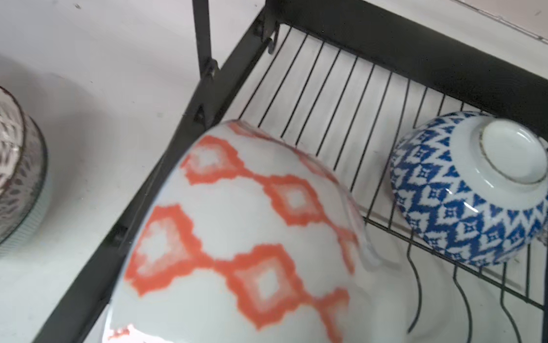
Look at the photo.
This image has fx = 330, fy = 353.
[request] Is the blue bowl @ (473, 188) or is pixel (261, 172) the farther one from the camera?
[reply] That's the blue bowl @ (473, 188).
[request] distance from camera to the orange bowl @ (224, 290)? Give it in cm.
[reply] Looks like 6.3 cm.
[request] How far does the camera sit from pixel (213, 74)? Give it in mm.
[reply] I'd estimate 191 mm.
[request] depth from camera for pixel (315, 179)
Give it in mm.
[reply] Somewhere near 88 mm.
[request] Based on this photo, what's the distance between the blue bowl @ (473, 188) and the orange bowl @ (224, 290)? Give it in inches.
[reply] 8.5 in or so.
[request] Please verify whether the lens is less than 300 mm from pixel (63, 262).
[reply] Yes
